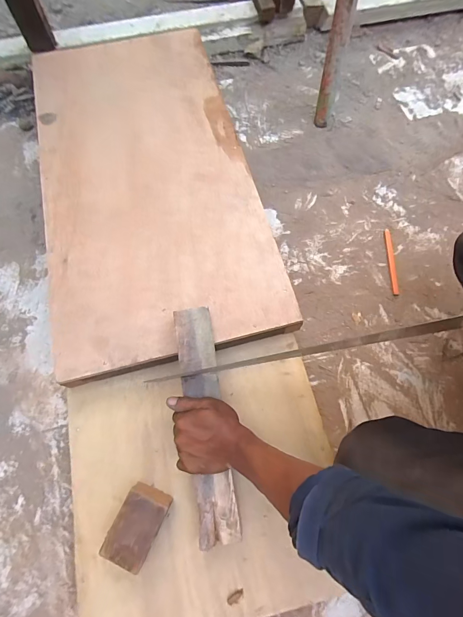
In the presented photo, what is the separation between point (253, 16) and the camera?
91.8 cm

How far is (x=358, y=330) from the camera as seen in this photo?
0.643 m

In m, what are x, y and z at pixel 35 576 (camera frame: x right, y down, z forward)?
(-0.305, 0.418, 0.504)

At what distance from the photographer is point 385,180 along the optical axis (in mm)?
773

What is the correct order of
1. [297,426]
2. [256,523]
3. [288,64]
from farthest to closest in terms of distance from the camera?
[288,64] → [297,426] → [256,523]

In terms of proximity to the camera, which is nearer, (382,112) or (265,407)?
(265,407)

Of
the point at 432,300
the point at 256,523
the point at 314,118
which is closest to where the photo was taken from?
the point at 256,523

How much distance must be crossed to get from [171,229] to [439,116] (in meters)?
0.790

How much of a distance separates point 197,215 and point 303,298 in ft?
0.878

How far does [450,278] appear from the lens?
0.679 meters

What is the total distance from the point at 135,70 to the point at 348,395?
33.07 inches

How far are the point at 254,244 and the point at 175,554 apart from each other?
50.1cm

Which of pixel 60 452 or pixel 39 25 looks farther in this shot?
pixel 39 25

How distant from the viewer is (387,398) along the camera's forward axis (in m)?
0.596

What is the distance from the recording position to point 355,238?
71.4 centimetres

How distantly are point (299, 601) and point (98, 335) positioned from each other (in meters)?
0.481

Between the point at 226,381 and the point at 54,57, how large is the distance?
2.807ft

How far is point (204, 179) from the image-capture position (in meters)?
0.645

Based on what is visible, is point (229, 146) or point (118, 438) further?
point (229, 146)

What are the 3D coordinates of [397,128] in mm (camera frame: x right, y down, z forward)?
(430, -466, 837)

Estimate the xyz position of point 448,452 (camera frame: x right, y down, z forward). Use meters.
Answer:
(0.245, 0.163, 0.366)

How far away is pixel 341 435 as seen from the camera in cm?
56.4

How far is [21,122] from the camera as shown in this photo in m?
0.854
